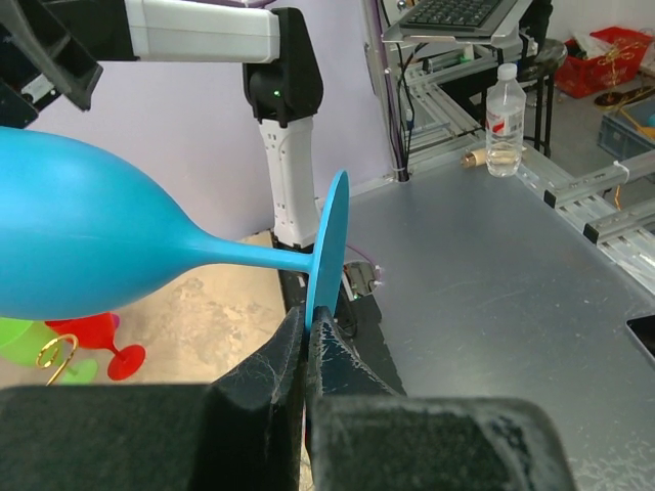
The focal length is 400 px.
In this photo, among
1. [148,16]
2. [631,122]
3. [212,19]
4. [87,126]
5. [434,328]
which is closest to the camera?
[148,16]

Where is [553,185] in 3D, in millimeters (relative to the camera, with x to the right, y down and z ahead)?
(439, -126, 785)

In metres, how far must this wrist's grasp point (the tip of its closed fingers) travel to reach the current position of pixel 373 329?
0.528

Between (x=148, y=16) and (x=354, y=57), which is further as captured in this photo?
(x=354, y=57)

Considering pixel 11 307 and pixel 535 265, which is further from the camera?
pixel 535 265

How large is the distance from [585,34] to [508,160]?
91.48 inches

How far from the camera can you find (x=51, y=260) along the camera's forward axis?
139 millimetres

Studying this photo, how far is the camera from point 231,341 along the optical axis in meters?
0.726

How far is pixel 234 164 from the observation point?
2.837 feet

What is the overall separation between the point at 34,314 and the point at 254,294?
2.136 feet

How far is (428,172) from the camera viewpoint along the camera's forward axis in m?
0.941

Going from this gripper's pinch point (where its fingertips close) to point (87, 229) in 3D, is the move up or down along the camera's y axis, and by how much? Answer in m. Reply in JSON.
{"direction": "up", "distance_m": 0.032}

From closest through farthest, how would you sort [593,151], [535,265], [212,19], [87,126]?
1. [212,19]
2. [535,265]
3. [87,126]
4. [593,151]

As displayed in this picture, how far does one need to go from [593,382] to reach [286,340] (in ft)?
1.862

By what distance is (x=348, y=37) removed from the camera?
75.8 centimetres

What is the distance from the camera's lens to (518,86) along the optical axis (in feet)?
2.428

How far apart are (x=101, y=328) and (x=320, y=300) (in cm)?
64.4

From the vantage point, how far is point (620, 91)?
232.7 cm

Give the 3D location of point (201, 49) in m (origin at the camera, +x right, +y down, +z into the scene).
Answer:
(-0.135, -0.204, 0.404)

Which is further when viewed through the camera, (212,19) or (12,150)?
(212,19)

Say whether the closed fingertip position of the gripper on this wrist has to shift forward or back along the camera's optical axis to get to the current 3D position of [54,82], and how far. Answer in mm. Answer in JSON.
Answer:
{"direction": "forward", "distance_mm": 52}

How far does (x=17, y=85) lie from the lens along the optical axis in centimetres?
25.4

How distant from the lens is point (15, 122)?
25.2 centimetres

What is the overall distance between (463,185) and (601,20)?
2413 millimetres

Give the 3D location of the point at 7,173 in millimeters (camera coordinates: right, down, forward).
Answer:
(-114, -27, 138)

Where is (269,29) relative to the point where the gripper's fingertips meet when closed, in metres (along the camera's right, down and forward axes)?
(-0.063, -0.275, 0.301)

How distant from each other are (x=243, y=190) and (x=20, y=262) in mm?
791
